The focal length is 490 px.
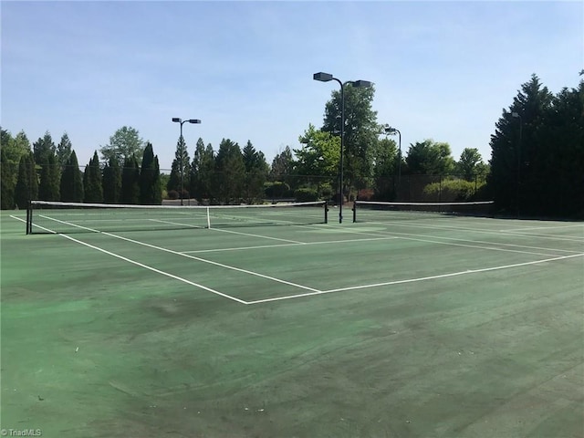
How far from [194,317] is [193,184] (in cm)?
3820

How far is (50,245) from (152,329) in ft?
28.7

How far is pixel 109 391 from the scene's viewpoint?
143 inches

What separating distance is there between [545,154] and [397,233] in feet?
70.0

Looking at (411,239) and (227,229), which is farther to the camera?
(227,229)

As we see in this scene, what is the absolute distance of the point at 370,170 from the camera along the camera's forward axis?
6150 cm

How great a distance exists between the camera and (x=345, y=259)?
10.7 meters

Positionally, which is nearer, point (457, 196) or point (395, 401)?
point (395, 401)

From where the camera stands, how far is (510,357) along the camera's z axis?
14.8ft

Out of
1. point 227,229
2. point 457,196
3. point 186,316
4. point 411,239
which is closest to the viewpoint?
point 186,316

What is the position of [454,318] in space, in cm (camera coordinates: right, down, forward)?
(193, 118, 584)

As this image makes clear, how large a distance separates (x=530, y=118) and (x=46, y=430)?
3920 cm

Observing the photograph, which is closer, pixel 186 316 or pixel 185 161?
pixel 186 316

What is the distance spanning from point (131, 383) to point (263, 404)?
42.4 inches

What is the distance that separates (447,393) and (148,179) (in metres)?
37.9

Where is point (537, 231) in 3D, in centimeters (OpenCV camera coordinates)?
(976, 49, 1952)

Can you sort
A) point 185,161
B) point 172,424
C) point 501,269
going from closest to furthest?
point 172,424, point 501,269, point 185,161

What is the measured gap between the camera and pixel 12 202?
33.0 m

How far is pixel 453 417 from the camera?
10.8ft

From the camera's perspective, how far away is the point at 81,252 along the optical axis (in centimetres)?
1140

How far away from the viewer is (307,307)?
6.33 meters

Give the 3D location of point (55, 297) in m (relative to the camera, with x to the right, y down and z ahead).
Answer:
(-3.21, 1.06, 6.66)

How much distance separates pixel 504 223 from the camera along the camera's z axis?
24766mm
